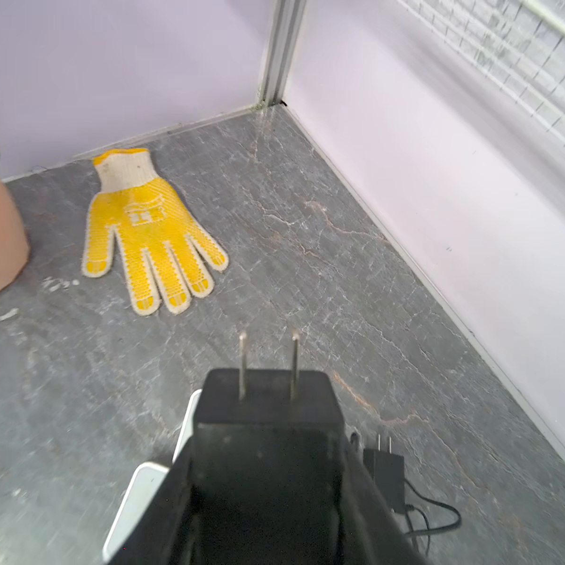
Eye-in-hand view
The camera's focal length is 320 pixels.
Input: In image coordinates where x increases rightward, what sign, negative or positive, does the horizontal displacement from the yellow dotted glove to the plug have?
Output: positive
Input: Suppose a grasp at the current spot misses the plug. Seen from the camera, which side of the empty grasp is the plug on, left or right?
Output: right
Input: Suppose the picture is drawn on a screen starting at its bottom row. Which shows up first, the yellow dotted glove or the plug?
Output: the plug
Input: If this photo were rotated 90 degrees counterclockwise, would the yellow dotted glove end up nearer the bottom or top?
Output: bottom
